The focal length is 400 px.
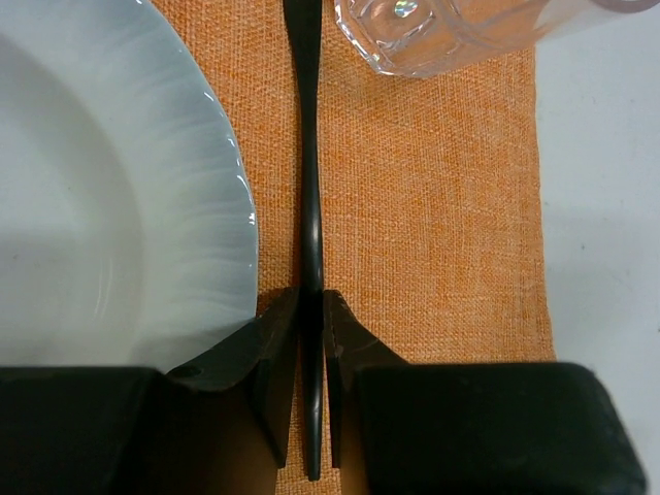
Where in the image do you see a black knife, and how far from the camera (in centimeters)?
[308, 155], 14.6 centimeters

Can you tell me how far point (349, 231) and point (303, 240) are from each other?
0.071ft

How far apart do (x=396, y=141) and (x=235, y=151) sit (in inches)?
3.27

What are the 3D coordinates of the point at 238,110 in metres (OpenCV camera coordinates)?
(-0.032, -0.049, 0.137)

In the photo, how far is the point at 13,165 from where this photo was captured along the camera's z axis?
0.335ft

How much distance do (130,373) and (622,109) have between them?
34.7 centimetres

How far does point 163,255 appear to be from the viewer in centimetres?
11.0

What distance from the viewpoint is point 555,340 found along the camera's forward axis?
9.75 inches

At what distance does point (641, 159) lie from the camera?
11.48 inches

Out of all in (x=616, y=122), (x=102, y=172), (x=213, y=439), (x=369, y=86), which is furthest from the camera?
(x=616, y=122)

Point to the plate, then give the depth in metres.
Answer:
[103,206], 0.108 metres

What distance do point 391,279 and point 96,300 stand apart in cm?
10.7

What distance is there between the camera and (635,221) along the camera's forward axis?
0.29m

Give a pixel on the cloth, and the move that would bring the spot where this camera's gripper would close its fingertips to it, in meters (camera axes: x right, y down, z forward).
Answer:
(433, 206), offset (0.050, -0.037, 0.028)

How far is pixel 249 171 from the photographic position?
139 millimetres

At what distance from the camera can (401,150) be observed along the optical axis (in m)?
0.17

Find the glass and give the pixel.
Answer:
[443,31]

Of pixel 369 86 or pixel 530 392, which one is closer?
pixel 530 392

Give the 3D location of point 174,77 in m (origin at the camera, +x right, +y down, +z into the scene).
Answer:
(-0.040, -0.044, 0.101)

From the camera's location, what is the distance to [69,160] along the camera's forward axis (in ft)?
0.34
